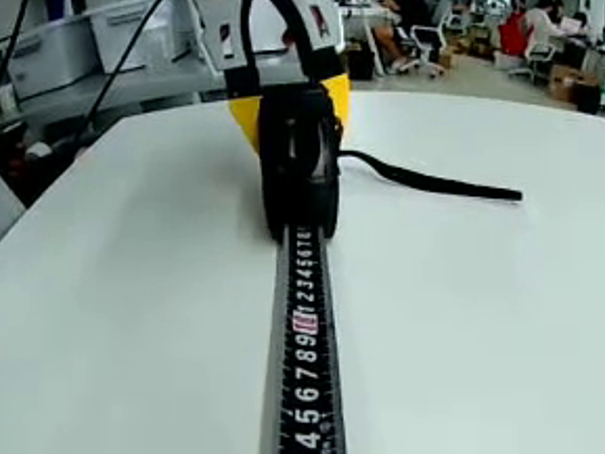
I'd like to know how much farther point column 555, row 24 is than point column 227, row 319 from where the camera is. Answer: 3.894 m
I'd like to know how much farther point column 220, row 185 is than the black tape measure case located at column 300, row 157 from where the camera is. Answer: 0.101 m
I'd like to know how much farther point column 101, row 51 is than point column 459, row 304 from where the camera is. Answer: 1.021 m
